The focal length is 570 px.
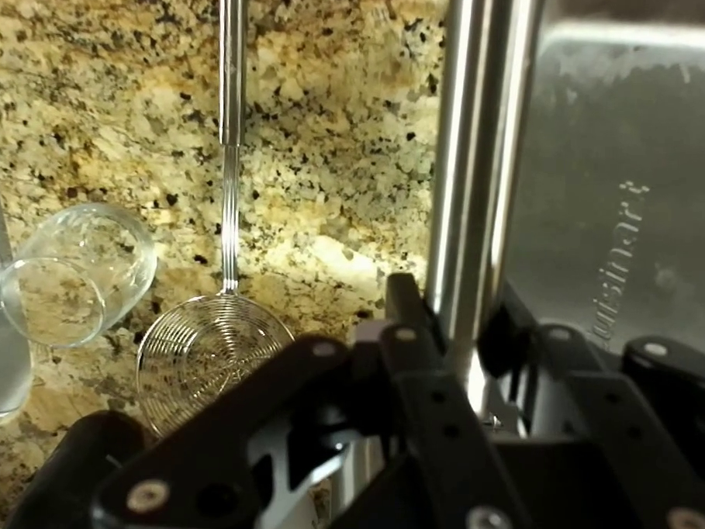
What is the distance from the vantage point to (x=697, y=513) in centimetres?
7.1

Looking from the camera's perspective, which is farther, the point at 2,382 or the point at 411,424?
the point at 2,382

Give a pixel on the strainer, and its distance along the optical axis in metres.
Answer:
(230, 233), 0.455 metres

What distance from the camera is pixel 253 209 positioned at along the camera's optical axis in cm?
45.0

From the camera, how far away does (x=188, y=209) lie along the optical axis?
1.479 ft

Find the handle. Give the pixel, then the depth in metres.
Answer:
(481, 156), 0.128 metres

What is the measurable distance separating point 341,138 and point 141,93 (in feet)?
0.49

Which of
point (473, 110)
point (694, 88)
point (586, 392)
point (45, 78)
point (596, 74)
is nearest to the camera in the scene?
point (586, 392)

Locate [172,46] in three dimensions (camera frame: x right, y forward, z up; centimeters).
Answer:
(-12.7, 40.1, 15.4)

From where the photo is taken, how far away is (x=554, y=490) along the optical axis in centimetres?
8.5

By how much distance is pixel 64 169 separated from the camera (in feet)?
1.44

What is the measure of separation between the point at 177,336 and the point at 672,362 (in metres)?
0.44

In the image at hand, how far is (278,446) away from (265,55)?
1.158 ft

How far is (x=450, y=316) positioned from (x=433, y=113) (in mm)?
300

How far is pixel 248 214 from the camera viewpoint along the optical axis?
452 millimetres

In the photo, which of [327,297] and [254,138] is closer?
[254,138]

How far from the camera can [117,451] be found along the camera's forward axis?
1.649 feet

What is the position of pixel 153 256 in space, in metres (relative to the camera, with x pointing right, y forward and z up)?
(-0.156, 0.446, 0.006)

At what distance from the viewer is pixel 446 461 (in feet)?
0.26
